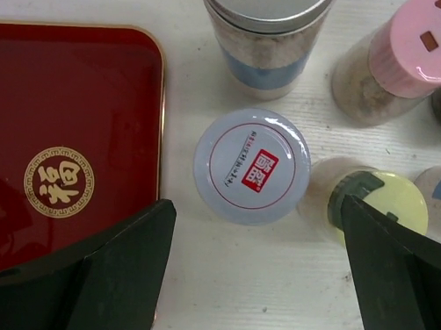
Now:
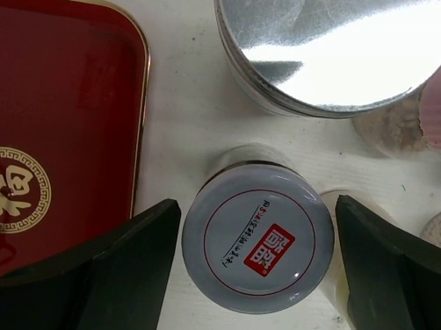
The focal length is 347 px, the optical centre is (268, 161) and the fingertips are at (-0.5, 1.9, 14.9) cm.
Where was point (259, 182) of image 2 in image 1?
[247, 118]
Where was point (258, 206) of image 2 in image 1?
[247, 136]
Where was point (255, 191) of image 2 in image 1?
[244, 125]
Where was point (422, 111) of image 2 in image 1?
[371, 64]
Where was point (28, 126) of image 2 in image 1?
[76, 129]
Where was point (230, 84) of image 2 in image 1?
[229, 79]
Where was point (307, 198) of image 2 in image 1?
[285, 128]
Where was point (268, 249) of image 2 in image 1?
[259, 170]
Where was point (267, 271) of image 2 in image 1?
[260, 188]
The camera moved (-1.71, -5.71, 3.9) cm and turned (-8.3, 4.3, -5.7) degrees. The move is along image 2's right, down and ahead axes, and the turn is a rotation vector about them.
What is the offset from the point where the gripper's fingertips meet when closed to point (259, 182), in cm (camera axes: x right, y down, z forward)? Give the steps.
Same point in image 1: (247, 118)
Lens distortion: small
Without the rotation = (247, 118) rotated by (8.3, -4.3, 5.7) degrees = (227, 62)
Parallax in y = 62 - 182 = -120 px
Pixels from centre = 62 - 161 = -99 px
Depth = (focal length * move down - pixels from centre * move ahead) / parallax = (347 * (-5.71) - (-99) * 3.9) / (-120) = (-1981.37 - (-386.1)) / (-120) = -1595.27 / (-120) = 13.3 cm
Right of the camera = (x - centre x) * depth / focal length = (259 - 268) * 13.3 / 347 = -0.3 cm
Down from the camera = (y - centre y) * depth / focal length = (182 - 161) * 13.3 / 347 = 0.8 cm
Offset = (right, down, depth) - fingertips = (-0.3, 0.8, 13.3) - (-0.5, 1.9, 14.9) = (0.2, -1.1, -1.6) cm
Between the fingers? no
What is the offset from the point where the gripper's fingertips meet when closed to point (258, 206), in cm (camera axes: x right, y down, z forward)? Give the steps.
Same point in image 1: (247, 136)
Lens distortion: small
Without the rotation = (247, 136) rotated by (8.3, -4.3, 5.7) degrees = (225, 81)
Parallax in y = 81 - 206 = -125 px
Pixels from centre = 81 - 161 = -80 px
Depth = (focal length * move down - pixels from centre * move ahead) / parallax = (347 * (-5.71) - (-80) * 3.9) / (-125) = (-1981.37 - (-312)) / (-125) = -1669.37 / (-125) = 13.4 cm
Right of the camera = (x - centre x) * depth / focal length = (258 - 268) * 13.4 / 347 = -0.4 cm
Down from the camera = (y - centre y) * depth / focal length = (206 - 161) * 13.4 / 347 = 1.7 cm
Offset = (right, down, depth) - fingertips = (-0.4, 1.7, 13.4) - (-0.5, 1.9, 14.9) = (0.1, -0.2, -1.5) cm
Between the fingers? maybe
